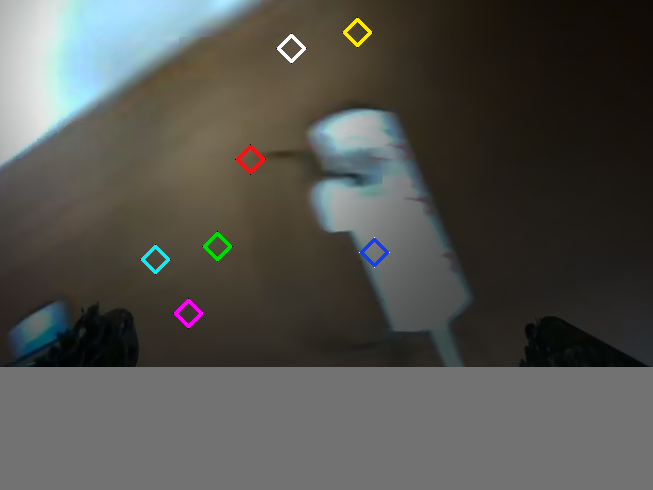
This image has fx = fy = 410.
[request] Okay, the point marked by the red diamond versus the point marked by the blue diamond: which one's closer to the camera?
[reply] That would be the point marked by the blue diamond.
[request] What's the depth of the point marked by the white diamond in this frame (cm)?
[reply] Roughly 46.0 cm from the viewpoint.
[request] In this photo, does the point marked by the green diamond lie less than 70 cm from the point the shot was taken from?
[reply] yes
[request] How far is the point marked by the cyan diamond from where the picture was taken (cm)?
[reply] Estimated at 49.2 cm.
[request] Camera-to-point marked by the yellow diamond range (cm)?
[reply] 43.5 cm from the camera.
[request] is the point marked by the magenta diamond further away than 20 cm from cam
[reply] yes
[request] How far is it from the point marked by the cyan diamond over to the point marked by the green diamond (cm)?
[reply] Estimated: 8.7 cm.
